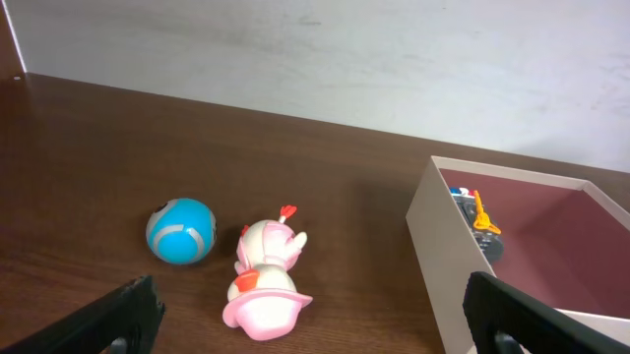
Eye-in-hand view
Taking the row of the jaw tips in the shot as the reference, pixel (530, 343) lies below it.
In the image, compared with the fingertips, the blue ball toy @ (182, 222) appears higher.
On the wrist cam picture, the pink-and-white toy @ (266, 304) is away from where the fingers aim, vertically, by 0.109 m down.
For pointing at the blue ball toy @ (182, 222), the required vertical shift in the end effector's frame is down.
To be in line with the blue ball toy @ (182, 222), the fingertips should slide 0.111 m left.
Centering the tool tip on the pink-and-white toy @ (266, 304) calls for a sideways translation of 0.035 m left.
